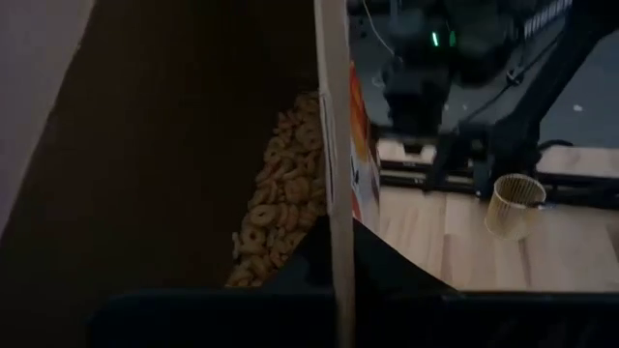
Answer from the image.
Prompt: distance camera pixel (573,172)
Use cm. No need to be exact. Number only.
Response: 68

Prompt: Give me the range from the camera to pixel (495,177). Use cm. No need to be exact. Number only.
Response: 65

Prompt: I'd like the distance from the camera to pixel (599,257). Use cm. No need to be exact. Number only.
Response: 55

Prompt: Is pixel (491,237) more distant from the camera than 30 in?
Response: no

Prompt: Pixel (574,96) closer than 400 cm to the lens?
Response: yes

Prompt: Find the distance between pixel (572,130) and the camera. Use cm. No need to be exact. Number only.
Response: 193

